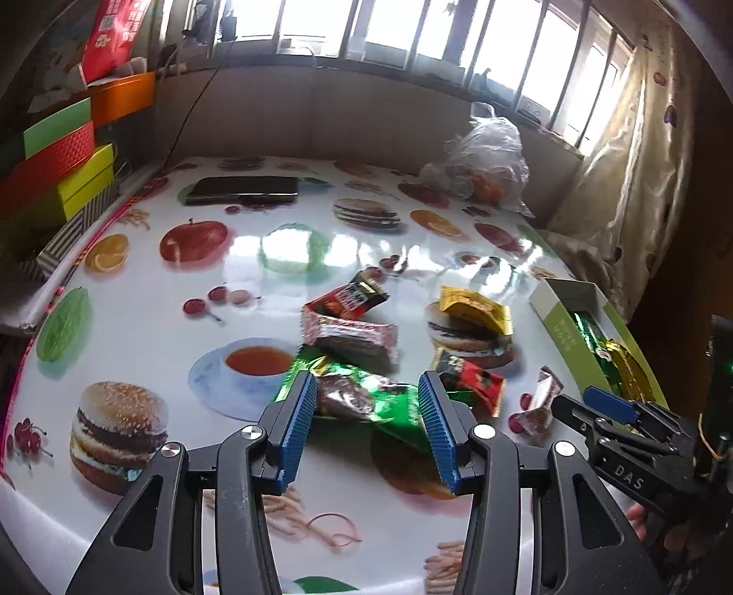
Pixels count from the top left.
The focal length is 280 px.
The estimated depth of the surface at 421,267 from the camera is 30.6 cm.
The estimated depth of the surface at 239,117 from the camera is 42.3 cm.
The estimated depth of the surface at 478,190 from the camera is 49.6 cm.
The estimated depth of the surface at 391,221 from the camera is 36.9 cm.
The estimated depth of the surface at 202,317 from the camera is 20.2 cm.
